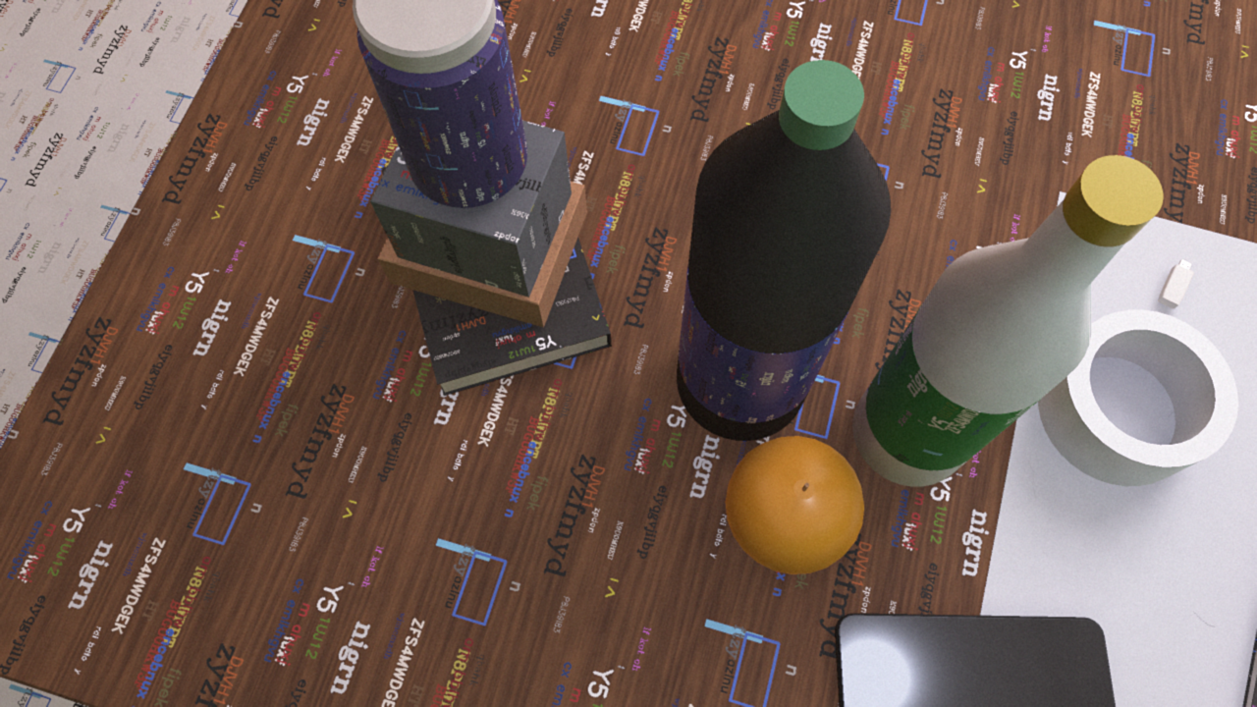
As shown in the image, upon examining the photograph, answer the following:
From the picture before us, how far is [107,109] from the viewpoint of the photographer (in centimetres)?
170.9

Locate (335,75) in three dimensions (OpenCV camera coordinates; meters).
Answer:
(-0.226, -0.215, 0.751)

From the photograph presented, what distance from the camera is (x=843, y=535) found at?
55.5 centimetres

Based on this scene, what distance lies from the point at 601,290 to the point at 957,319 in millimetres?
287

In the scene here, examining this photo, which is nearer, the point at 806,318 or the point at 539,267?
the point at 806,318

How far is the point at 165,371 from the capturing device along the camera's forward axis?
66.1 centimetres

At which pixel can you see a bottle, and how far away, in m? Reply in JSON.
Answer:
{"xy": [1000, 330], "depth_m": 0.437}

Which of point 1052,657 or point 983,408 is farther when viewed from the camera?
point 1052,657

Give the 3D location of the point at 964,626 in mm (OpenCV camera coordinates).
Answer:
(203, 165, 587)

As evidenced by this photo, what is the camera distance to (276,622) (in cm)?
60.0

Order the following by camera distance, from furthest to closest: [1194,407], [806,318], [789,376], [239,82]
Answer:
[239,82]
[1194,407]
[789,376]
[806,318]

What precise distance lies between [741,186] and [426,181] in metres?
0.200

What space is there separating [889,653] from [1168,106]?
0.469 meters

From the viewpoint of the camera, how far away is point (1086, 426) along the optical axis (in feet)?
1.944

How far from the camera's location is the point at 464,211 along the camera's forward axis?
21.82 inches

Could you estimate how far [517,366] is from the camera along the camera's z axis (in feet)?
2.138

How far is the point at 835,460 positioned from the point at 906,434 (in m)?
0.043

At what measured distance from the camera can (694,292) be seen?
1.624 feet
